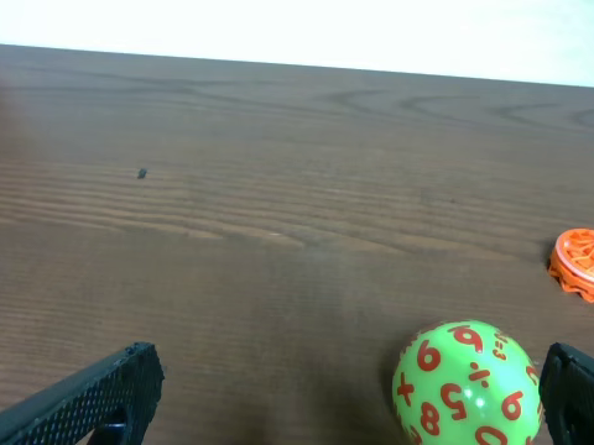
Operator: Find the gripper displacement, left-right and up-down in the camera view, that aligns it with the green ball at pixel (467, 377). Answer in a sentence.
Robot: The horizontal and vertical correction to target the green ball at pixel (467, 377) is 4.9 cm to the right and 5.2 cm down.
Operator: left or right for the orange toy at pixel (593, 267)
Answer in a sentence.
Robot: To reach the orange toy at pixel (593, 267), the hand has to go right.
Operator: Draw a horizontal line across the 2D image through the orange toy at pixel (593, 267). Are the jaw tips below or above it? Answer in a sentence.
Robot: In the 2D image, the jaw tips are below the orange toy at pixel (593, 267).
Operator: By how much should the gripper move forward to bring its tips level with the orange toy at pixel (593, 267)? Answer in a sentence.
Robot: Measured along the approach axis, the fingertips are short of the orange toy at pixel (593, 267) by 15.3 cm.
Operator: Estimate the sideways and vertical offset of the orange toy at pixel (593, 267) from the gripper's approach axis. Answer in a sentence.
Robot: The sideways and vertical offset from the gripper's axis to the orange toy at pixel (593, 267) is 16.4 cm to the right and 7.0 cm down.
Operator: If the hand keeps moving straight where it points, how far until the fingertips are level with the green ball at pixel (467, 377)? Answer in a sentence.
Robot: The green ball at pixel (467, 377) lies ahead of the gripper tips, along the gripper axis, by 4.4 cm.
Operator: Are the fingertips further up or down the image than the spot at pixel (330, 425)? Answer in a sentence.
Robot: The fingertips are further up in the image.
